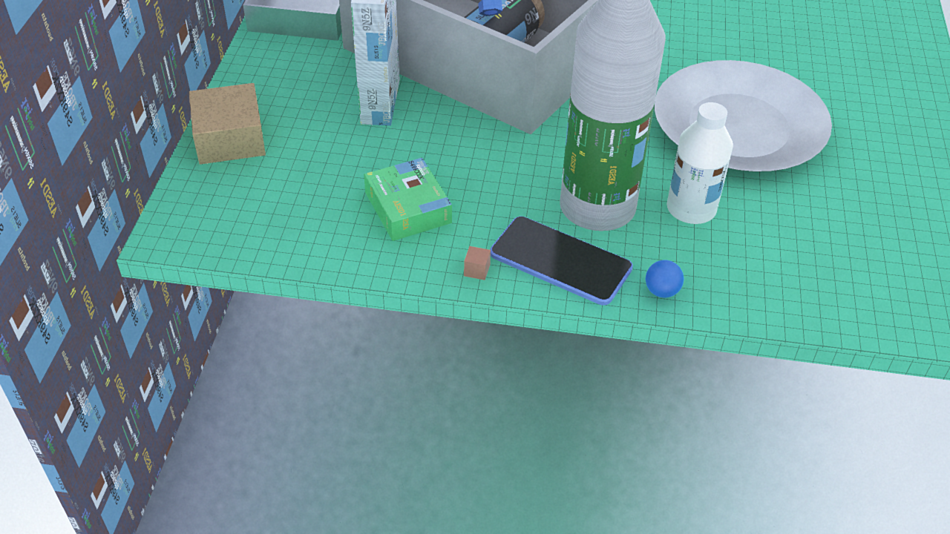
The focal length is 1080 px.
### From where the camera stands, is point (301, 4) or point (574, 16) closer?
Point (574, 16)

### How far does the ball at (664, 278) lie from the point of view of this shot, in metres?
1.11 m

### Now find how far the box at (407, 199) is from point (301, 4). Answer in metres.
0.46 m

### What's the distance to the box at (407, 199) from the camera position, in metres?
1.20 m

